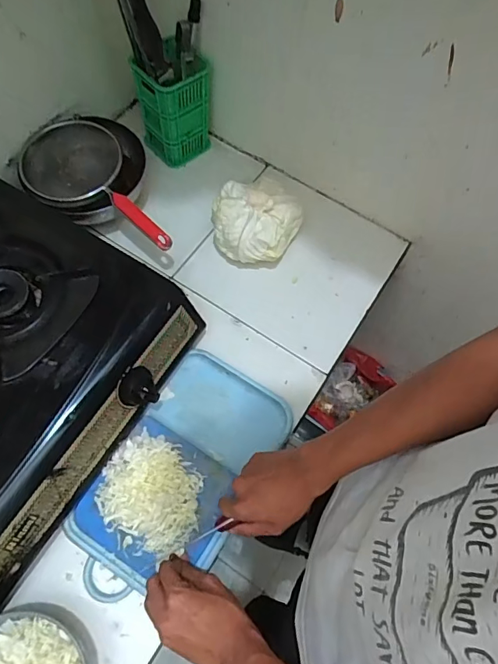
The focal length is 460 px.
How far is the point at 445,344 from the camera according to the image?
99.2 centimetres

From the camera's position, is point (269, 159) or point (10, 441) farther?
point (269, 159)

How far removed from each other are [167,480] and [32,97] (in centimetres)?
62.1

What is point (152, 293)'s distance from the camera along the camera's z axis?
630 mm

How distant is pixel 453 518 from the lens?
1.074ft

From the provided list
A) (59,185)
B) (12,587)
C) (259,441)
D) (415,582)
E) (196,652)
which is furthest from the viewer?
(59,185)

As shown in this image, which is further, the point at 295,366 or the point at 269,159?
the point at 269,159

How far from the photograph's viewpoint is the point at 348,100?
26.71 inches

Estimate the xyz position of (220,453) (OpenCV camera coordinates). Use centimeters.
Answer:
(-4.1, 17.2, 65.7)

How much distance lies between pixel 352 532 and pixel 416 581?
0.375 feet

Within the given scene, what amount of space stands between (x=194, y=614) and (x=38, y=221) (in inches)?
21.25

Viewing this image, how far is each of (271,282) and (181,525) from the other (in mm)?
403

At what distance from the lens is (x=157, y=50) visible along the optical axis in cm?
64.6

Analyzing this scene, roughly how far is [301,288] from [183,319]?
0.759 feet

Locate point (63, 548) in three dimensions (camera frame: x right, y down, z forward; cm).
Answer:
(-24.4, 28.4, 60.6)

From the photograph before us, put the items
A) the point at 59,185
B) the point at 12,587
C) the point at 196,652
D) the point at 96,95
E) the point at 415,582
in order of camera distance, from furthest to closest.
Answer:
the point at 96,95 → the point at 59,185 → the point at 12,587 → the point at 196,652 → the point at 415,582

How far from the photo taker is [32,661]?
51.2 cm

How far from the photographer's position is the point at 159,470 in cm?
60.4

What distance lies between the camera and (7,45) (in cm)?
64.7

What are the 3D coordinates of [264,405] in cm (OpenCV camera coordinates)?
(2.3, 10.9, 68.4)

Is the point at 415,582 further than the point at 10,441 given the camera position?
No

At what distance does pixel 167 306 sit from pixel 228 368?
0.141 meters

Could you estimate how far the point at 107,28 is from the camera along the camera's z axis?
0.814 meters
